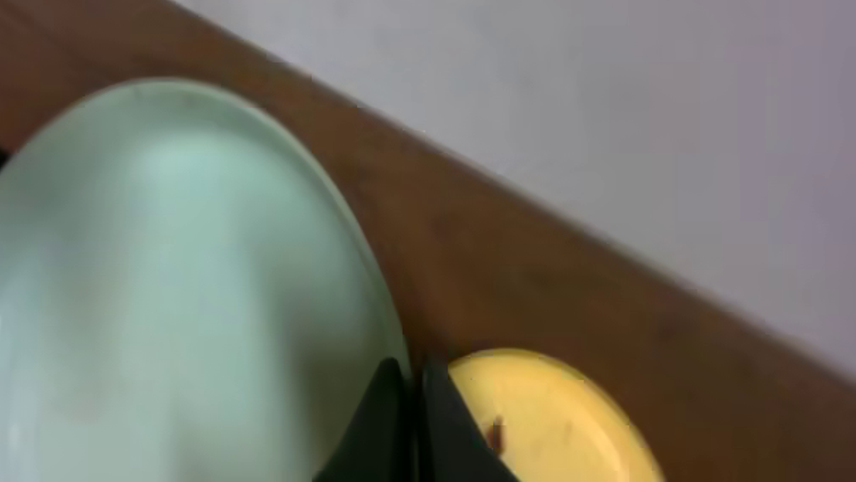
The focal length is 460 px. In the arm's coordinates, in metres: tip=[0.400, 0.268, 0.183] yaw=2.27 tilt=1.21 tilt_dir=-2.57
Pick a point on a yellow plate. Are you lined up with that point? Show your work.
Yellow plate: pixel (570, 438)
Going straight down, the gripper lands: below the image
Error right in the image ≈ 0.172 m
Error up in the image ≈ 0.062 m
Image right, in the arm's axes = (cos(yaw), sin(yaw)) = (cos(2.27), sin(2.27)) = (-0.644, 0.765)
Image up, in the arm's axes = (-sin(yaw), cos(yaw)) = (-0.765, -0.644)
Move = error right × image right + error up × image up = 0.172 × (-0.644, 0.765) + 0.062 × (-0.765, -0.644) = (-0.158, 0.092) m
Goal = tip + move = (0.400, 0.268) + (-0.158, 0.092) = (0.242, 0.360) m
Length of the move = √((-0.158)² + 0.092²) = 0.183 m
Lined up (within 0.02 m)? 0.183 ≥ 0.02, so no
